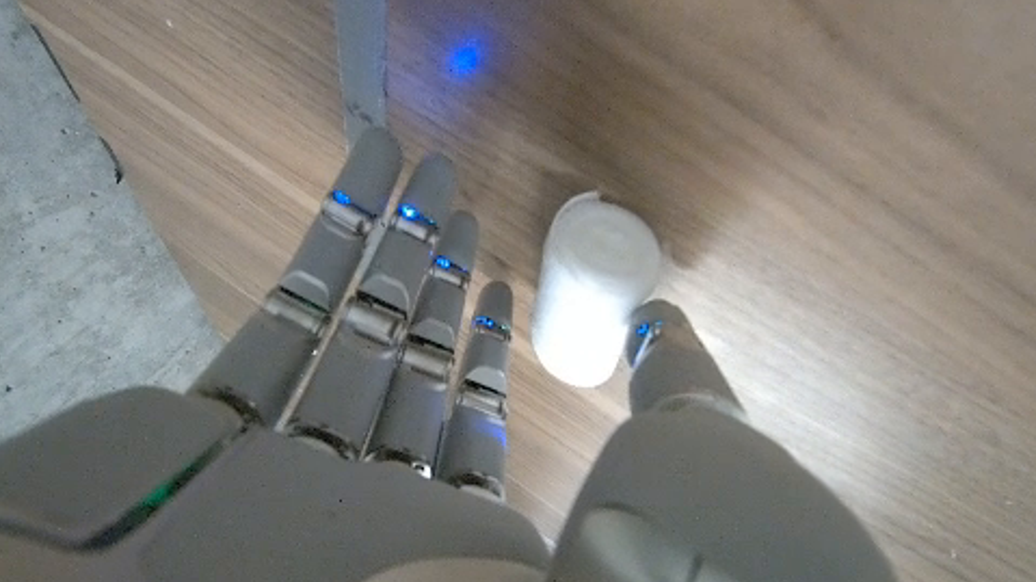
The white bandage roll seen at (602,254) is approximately 2.7 centimeters in width.
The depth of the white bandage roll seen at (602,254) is 13.2 centimeters.
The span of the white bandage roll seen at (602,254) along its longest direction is 5.4 centimeters.
